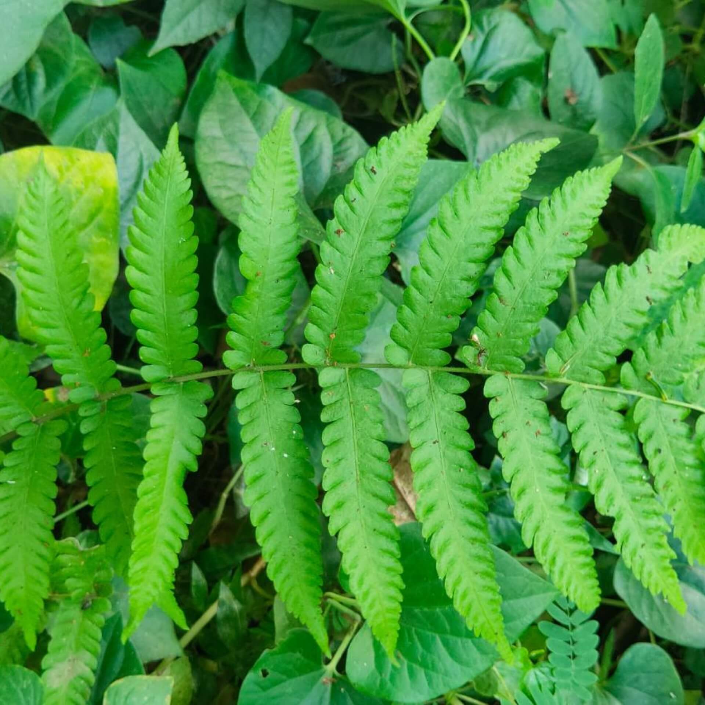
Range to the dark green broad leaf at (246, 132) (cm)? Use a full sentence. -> The z-distance from the camera to the dark green broad leaf at (246, 132) is 35.9 cm.
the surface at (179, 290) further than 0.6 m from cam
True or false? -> False.
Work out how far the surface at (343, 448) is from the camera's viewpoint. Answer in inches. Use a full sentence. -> The camera sees the surface at (343, 448) at a depth of 11.6 in.
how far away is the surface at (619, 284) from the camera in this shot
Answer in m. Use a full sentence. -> The camera is separated from the surface at (619, 284) by 0.301 m.
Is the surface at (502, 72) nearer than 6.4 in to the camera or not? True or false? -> False.
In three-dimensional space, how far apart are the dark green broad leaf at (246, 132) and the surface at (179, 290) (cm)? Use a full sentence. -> A straight line from the dark green broad leaf at (246, 132) to the surface at (179, 290) would be 8.9 cm long.
